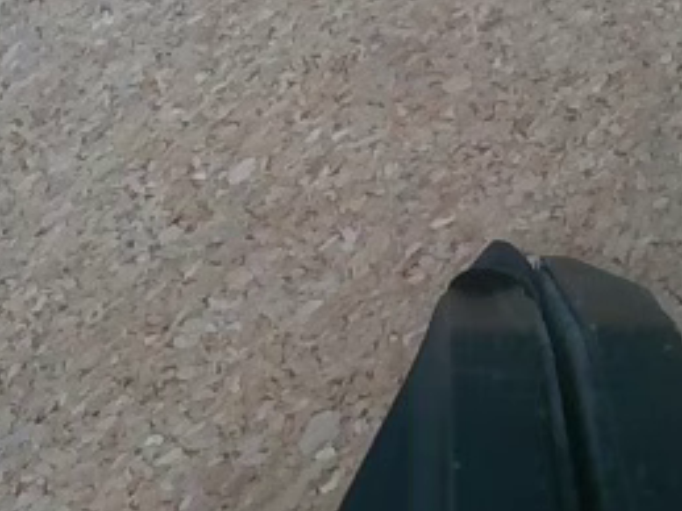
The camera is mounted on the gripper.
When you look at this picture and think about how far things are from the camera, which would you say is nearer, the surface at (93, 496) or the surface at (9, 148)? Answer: surface at (93, 496)
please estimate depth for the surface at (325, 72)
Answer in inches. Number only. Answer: 5.1
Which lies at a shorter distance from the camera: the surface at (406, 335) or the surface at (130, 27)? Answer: surface at (406, 335)
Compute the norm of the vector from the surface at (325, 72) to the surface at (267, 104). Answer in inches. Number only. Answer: 0.3
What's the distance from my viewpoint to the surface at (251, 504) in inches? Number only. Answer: 4.0
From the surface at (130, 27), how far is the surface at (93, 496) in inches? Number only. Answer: 2.6
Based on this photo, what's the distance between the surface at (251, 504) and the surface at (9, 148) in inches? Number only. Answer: 2.4
